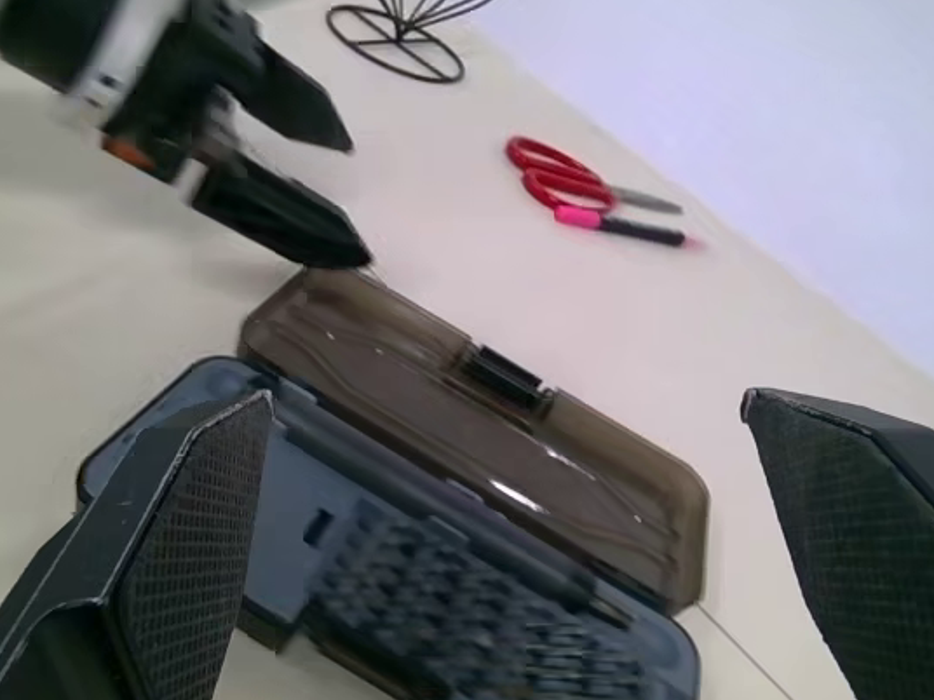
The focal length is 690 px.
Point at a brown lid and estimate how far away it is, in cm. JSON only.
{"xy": [567, 472], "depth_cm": 29.1}
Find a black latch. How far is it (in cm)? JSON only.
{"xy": [497, 373], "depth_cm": 31.1}
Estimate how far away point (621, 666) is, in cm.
22.0
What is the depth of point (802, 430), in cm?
8.7
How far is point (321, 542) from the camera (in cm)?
21.1
